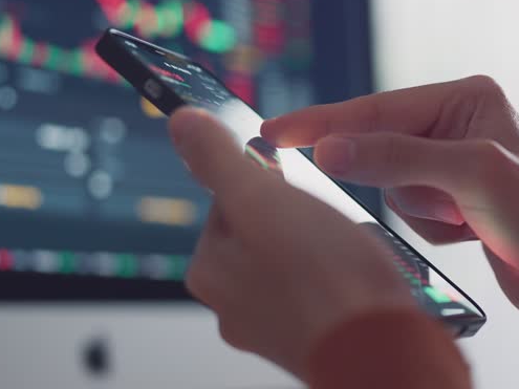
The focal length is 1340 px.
**Depth comparison between point (x=370, y=143) and point (x=377, y=288): which is farther?**
Point (x=370, y=143), it's more distant.

**How far away from the viewer does the black smartphone at (x=298, y=168) sit?**
The black smartphone at (x=298, y=168) sits about 0.433 m away.

**When you look at this picture and think about how far things are from the camera, which would you say is nearer, point (x=463, y=120) or point (x=333, y=300)?**
Point (x=333, y=300) is closest.

**Using depth, how far is point (x=370, y=143) from the black smartphone at (x=298, y=168)?**
About 0.060 m.

